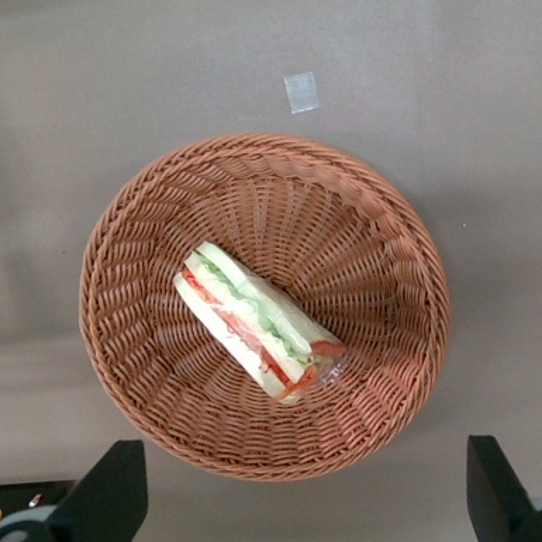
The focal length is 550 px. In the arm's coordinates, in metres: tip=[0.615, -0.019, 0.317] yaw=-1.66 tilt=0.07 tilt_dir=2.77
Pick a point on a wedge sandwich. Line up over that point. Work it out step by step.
Wedge sandwich: at (256, 323)
Spot straight below the gripper: (334, 222)
Error right in the image: about -0.052 m
Error up in the image: about -0.053 m
Image right, in the arm's axes = (cos(yaw), sin(yaw)) = (cos(-1.66), sin(-1.66)) = (-0.089, -0.996)
Image up, in the arm's axes = (-sin(yaw), cos(yaw)) = (0.996, -0.089)
Move = error right * image right + error up * image up = -0.052 * (-0.089, -0.996) + (-0.053) * (0.996, -0.089) = (-0.048, 0.057) m
Target = tip + move = (0.615, -0.019) + (-0.048, 0.057) = (0.567, 0.038) m
Length of the move = sqrt((-0.048)^2 + 0.057^2) = 0.075 m
Lined up before the move (within 0.02 m)? 0.075 >= 0.02, so no
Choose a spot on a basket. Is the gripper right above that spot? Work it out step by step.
Basket: at (382, 266)
Spot straight below the gripper: (334, 222)
Error right in the image: about 0.041 m
Error up in the image: about -0.038 m
Image right, in the arm's axes = (cos(yaw), sin(yaw)) = (cos(-1.66), sin(-1.66)) = (-0.089, -0.996)
Image up, in the arm's axes = (-sin(yaw), cos(yaw)) = (0.996, -0.089)
Move = error right * image right + error up * image up = 0.041 * (-0.089, -0.996) + (-0.038) * (0.996, -0.089) = (-0.041, -0.037) m
Target = tip + move = (0.615, -0.019) + (-0.041, -0.037) = (0.574, -0.056) m
Length of the move = sqrt((-0.041)^2 + (-0.037)^2) = 0.055 m
Lined up (within 0.02 m)? 0.055 >= 0.02, so no
